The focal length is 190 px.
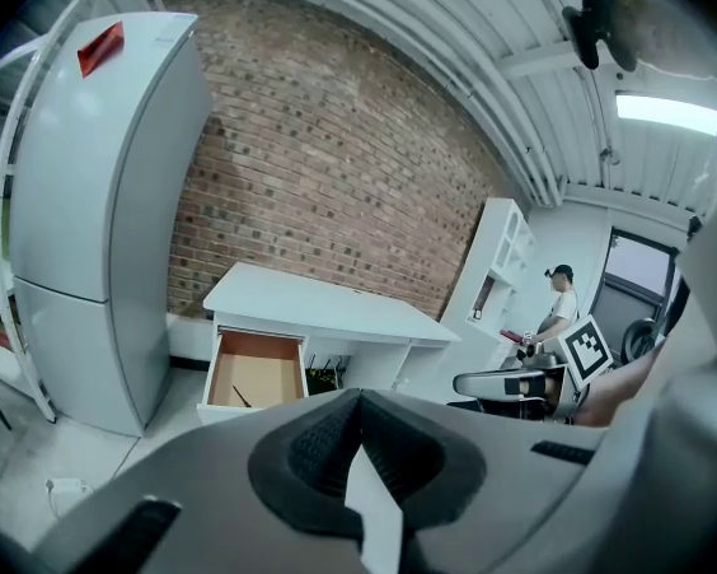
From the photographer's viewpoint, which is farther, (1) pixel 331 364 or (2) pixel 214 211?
(1) pixel 331 364

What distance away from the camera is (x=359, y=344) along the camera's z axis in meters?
1.325

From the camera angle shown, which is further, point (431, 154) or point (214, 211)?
point (431, 154)

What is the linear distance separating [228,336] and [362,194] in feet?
3.474

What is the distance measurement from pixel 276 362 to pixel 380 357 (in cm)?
61.7

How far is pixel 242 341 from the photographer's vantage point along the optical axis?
2.027 ft

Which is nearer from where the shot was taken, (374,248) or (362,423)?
(362,423)

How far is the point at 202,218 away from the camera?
820 millimetres

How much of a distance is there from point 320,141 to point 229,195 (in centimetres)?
57.8

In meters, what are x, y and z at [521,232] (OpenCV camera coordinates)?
(1.677, -0.587, 1.600)

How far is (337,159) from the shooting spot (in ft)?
3.346

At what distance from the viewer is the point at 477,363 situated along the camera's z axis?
54.25 inches

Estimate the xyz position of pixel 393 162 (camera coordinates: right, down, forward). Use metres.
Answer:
(0.230, -0.838, 1.162)

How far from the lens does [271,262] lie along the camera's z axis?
105.2 centimetres

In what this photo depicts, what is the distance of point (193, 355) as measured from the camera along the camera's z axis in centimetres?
96.1

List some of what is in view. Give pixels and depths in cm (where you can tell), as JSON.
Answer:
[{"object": "drawer", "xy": [257, 368], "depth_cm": 63.5}, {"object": "person", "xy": [563, 308]}]

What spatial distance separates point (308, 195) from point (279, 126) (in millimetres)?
418

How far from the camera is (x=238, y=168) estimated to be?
822 mm
